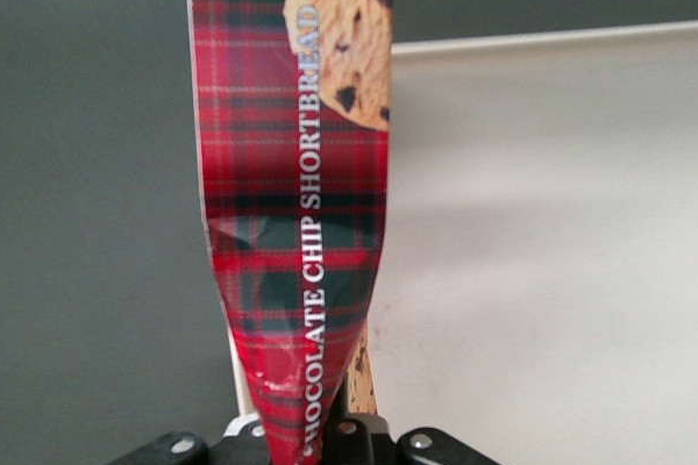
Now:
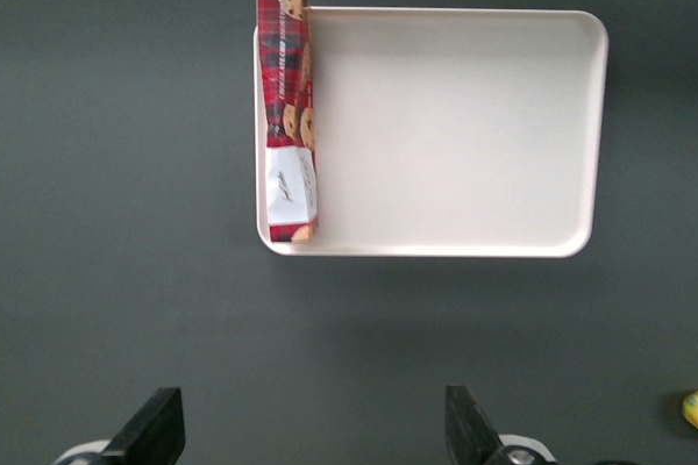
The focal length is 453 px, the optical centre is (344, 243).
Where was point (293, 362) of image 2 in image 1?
out of view
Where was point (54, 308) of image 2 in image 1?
out of view
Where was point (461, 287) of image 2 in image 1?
out of view
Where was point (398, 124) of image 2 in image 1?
[527, 282]
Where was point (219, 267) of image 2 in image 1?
out of view
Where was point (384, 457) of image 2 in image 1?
out of view
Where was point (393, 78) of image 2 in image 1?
[508, 192]
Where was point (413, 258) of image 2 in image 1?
out of view
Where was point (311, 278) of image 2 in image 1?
out of view
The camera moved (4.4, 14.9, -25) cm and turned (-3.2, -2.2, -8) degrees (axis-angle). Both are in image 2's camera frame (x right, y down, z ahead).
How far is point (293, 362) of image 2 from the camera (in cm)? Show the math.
Same point in image 1: out of view, so can't triangulate
Depth ≈ 53.2 cm
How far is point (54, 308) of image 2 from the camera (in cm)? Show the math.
Same point in image 1: out of view, so can't triangulate
Depth ≈ 52.1 cm
